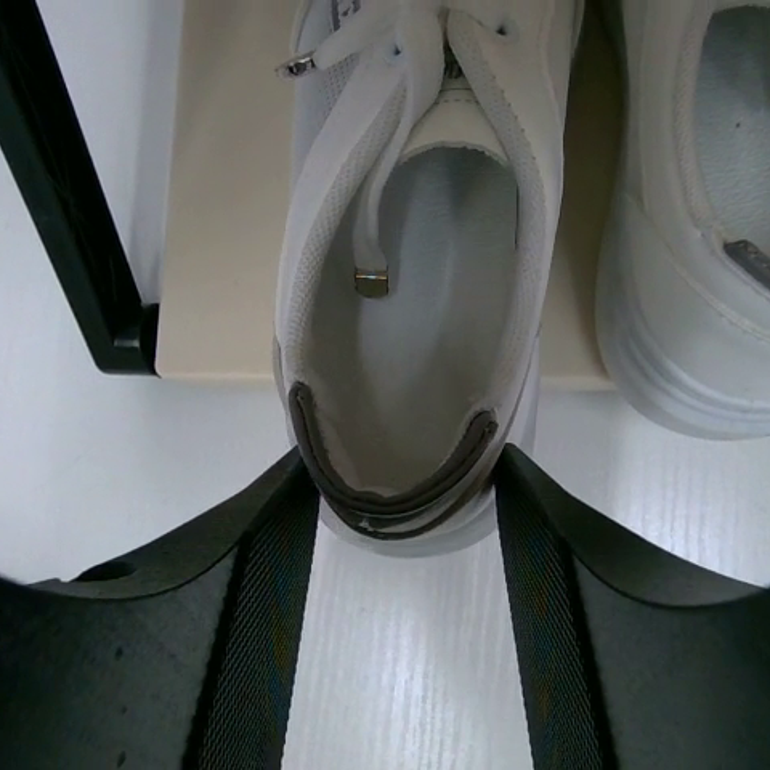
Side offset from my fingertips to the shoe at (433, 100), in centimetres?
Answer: Right 0.6 cm.
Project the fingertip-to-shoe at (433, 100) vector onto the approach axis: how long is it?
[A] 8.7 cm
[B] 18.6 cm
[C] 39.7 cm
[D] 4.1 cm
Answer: [D] 4.1 cm
